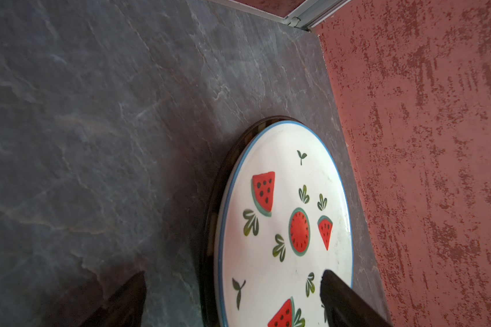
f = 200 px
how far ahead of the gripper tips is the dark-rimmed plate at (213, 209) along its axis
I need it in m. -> Around 0.031 m forward.
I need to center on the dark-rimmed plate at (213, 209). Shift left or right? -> Left!
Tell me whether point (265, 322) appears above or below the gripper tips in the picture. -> In the picture, point (265, 322) is below the gripper tips.
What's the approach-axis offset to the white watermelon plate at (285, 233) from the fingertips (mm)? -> Looks like 69 mm.
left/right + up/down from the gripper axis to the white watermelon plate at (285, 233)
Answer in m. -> Shift 0.048 m to the right and 0.036 m down.
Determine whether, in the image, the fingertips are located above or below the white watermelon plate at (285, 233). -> The fingertips appear below the white watermelon plate at (285, 233) in the image.
